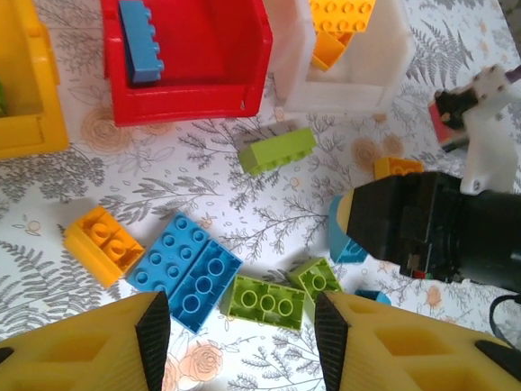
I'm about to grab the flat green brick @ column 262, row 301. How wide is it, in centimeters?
3.1 cm.

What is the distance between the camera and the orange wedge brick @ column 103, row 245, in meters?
0.243 m.

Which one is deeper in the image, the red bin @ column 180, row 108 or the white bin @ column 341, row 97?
The white bin.

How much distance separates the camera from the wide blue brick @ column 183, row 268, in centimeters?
26.2 cm.

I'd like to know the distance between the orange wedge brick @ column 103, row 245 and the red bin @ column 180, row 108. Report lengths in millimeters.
116 mm.

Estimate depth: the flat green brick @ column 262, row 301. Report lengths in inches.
10.8 in.

